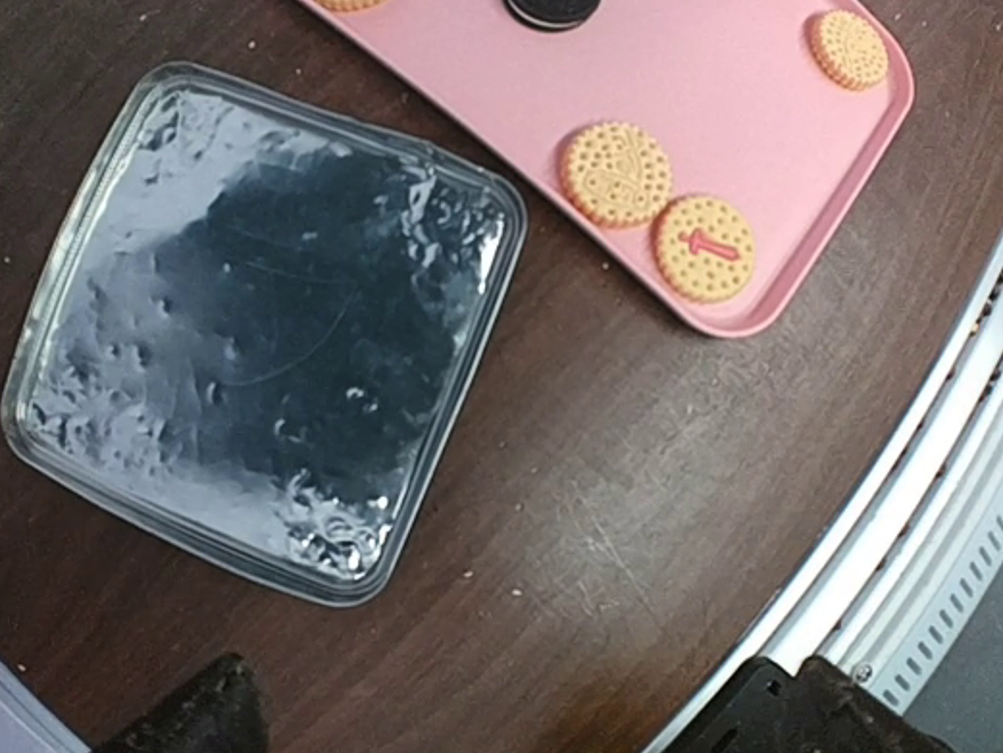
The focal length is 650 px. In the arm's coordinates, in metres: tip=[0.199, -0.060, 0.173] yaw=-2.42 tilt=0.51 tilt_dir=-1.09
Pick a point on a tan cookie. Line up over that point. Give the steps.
Tan cookie: pixel (705, 241)
Going straight down, the gripper lands at: (469, 523)
Gap right in the picture ≈ 0.102 m
Gap up in the picture ≈ 0.118 m
Picture right, in the arm's axes = (cos(yaw), sin(yaw)) = (cos(-2.42), sin(-2.42)) = (-0.751, -0.661)
Picture up, in the arm's axes = (-sin(yaw), cos(yaw)) = (0.661, -0.751)
Move = gap right × picture right + gap up × picture up = 0.102 × (-0.751, -0.661) + 0.118 × (0.661, -0.751) = (0.001, -0.156) m
Goal = tip + move = (0.199, -0.060) + (0.001, -0.156) = (0.200, -0.216) m
Distance to move = √(0.001² + (-0.156)²) = 0.156 m
Lined up before moving (within 0.02 m)? 0.156 ≥ 0.02, so no
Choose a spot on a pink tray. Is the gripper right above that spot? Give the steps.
Pink tray: pixel (694, 52)
Going straight down, the gripper lands at: (469, 523)
Gap right in the picture ≈ 0.105 m
Gap up in the picture ≈ 0.216 m
Picture right, in the arm's axes = (cos(yaw), sin(yaw)) = (cos(-2.42), sin(-2.42)) = (-0.751, -0.661)
Picture up, in the arm's axes = (-sin(yaw), cos(yaw)) = (0.661, -0.751)
Move = gap right × picture right + gap up × picture up = 0.105 × (-0.751, -0.661) + 0.216 × (0.661, -0.751) = (0.064, -0.232) m
Goal = tip + move = (0.199, -0.060) + (0.064, -0.232) = (0.263, -0.292) m
Distance to move = √(0.064² + (-0.232)²) = 0.241 m
Lined up (within 0.02 m)? 0.241 ≥ 0.02, so no
